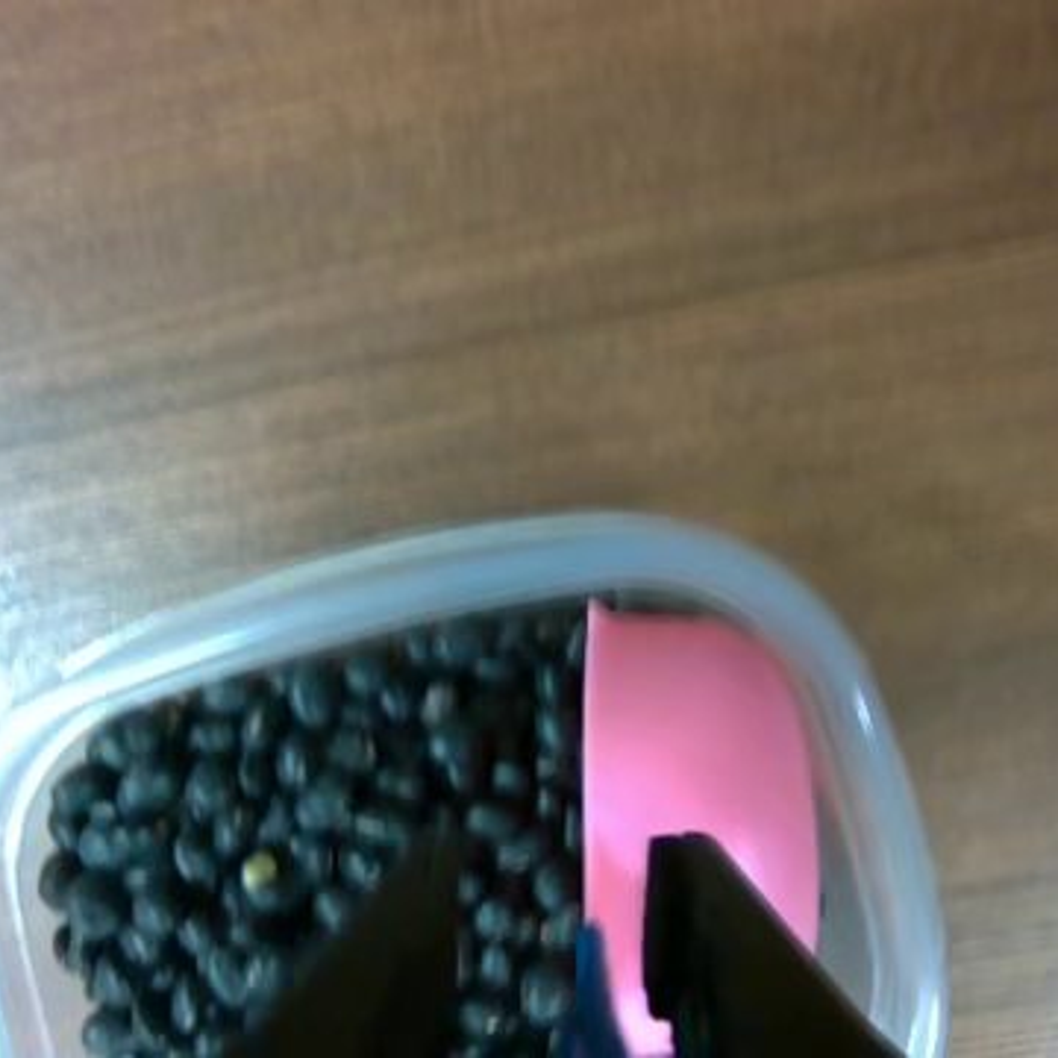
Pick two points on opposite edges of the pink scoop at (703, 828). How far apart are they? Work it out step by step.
Real size ≈ 3.7 cm
Edges: (583, 828), (818, 828)
Size in pixels = 818 - 583 = 235 px
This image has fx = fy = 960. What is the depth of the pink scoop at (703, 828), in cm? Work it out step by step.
Depth = focal length · real size / size in pixels = 960 · 3.7 / 235 = 15.1 cm
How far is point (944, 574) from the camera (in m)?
0.22
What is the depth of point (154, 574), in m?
0.23
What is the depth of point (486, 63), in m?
0.23
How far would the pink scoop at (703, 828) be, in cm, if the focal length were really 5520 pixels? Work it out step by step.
Depth = focal length · real size / size in pixels = 5520 · 3.7 / 235 = 86.9 cm
